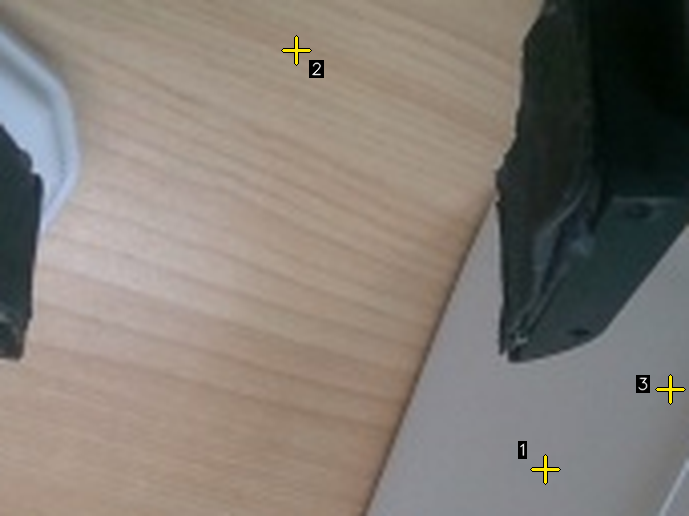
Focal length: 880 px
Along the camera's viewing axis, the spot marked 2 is twenty-four centimetres out.
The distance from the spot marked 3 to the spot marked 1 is four centimetres.
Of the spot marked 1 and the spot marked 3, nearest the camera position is the spot marked 3.
